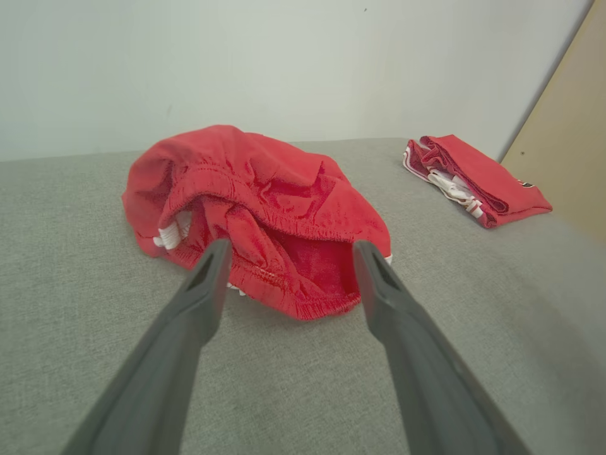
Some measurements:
(1) Depth order question: does pixel column 356, row 150 come after pixel column 268, row 439 going away from the camera?
Solution: yes
(2) Depth order question: does pixel column 276, row 433 come after pixel column 411, row 103 going away from the camera?
Solution: no
(3) Depth order question: does pixel column 457, row 272 come after pixel column 38, row 296 going away from the camera?
Solution: yes
